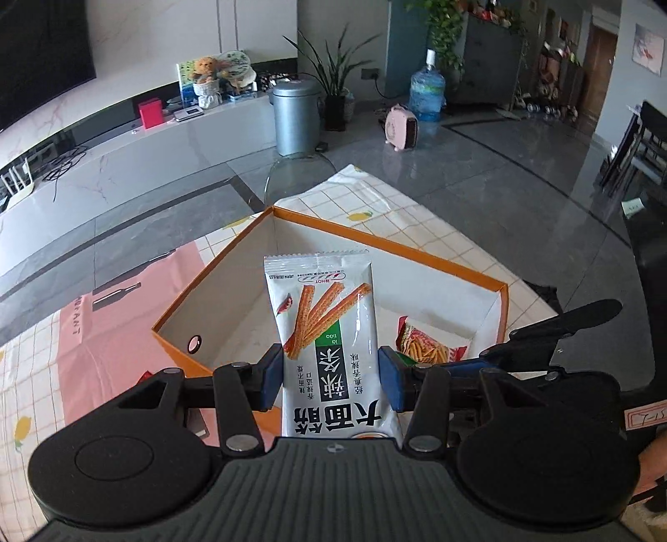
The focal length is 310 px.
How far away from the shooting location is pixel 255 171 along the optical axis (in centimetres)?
149.6

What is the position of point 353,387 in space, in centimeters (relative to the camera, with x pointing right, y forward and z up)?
(0.8, 13.5, -4.9)

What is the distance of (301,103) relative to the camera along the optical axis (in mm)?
1379

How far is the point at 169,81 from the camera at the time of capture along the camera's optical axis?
4.155 feet

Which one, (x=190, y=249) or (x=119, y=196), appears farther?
(x=119, y=196)

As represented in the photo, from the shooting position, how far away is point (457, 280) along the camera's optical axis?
0.32m

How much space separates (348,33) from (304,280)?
223.9 centimetres

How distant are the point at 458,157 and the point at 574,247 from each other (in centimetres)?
87.7

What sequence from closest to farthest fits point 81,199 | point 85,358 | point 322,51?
point 85,358 → point 81,199 → point 322,51

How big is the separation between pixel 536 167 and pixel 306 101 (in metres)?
1.58

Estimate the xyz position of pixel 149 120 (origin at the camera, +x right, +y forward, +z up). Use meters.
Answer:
(-0.980, 1.270, 0.831)

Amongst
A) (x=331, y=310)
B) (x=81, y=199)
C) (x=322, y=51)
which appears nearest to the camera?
(x=331, y=310)

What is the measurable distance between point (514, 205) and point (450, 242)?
3.710 ft

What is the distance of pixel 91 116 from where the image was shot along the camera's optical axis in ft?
3.67

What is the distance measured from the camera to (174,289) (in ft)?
1.38

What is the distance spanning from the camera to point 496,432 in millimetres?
58

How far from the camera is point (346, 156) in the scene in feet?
5.27

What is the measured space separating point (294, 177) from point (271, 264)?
4.569 feet

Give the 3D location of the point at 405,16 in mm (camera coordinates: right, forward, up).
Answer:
(534, 1685, 1992)

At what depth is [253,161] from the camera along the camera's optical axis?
5.163ft

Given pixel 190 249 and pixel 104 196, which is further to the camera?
pixel 104 196

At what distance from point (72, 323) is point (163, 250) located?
792mm
